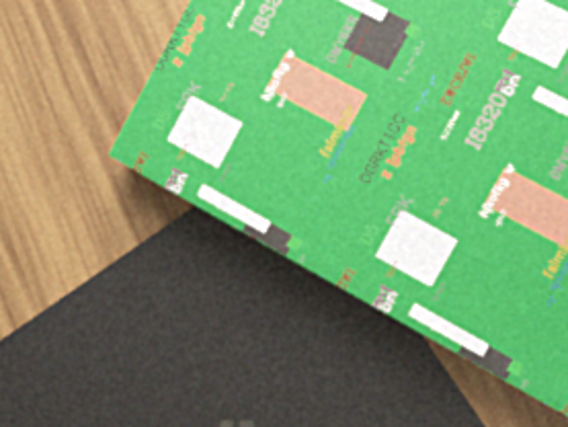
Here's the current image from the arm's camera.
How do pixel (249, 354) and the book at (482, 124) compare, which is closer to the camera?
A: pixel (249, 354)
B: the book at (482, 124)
B
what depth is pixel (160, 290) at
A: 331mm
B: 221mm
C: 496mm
B
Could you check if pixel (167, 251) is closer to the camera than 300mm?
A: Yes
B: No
A
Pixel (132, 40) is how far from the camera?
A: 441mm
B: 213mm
B
